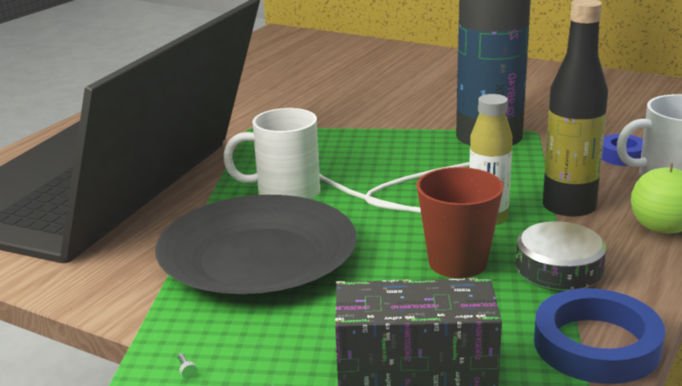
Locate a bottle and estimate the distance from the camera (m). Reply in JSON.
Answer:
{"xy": [577, 119], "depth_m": 0.963}

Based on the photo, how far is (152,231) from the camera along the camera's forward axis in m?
1.02

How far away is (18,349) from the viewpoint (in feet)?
6.80

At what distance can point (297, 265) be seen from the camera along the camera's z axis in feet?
3.06

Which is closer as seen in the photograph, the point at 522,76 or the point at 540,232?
the point at 540,232

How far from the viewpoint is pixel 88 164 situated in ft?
2.96

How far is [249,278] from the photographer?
913 mm

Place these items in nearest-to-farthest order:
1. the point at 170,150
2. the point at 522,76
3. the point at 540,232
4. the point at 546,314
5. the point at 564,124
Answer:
the point at 546,314 < the point at 540,232 < the point at 564,124 < the point at 170,150 < the point at 522,76

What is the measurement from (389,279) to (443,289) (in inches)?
6.27

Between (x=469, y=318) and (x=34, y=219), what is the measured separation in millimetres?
545

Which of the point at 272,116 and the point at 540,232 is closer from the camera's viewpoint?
the point at 540,232

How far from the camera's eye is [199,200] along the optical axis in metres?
1.08

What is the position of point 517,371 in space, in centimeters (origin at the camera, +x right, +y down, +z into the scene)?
(14.8, 15.0, 77.3)

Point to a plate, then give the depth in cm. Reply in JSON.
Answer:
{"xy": [256, 244], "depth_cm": 97.5}

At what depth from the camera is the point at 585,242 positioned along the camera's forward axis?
0.89 meters

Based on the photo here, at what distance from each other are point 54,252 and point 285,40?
2.581 ft

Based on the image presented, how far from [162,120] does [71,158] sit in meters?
0.23

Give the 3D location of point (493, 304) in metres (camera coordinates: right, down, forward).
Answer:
(0.122, 0.089, 0.734)

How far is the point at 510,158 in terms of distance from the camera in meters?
0.98
